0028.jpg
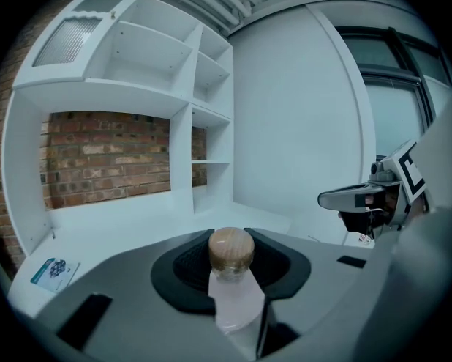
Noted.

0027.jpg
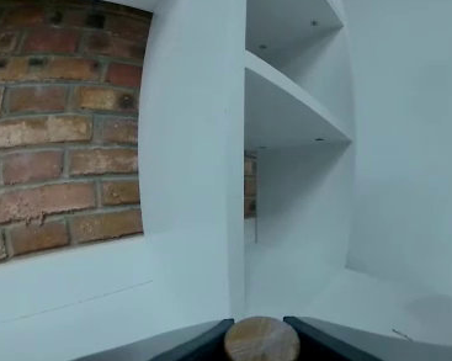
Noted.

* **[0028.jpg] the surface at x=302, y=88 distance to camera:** 21in
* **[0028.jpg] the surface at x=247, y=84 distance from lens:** 31in
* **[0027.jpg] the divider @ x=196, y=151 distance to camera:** 6in
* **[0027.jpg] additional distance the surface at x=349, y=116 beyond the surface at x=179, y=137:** 5in
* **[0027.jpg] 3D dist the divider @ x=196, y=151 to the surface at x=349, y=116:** 12in
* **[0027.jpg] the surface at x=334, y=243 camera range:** 12in
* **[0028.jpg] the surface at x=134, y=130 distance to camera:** 18in
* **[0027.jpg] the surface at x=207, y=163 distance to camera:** 5in
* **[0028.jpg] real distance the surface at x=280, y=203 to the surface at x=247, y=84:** 42in
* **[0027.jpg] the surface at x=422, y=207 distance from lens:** 15in
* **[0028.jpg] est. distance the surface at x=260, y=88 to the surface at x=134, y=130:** 38in
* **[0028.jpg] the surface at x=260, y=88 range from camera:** 29in
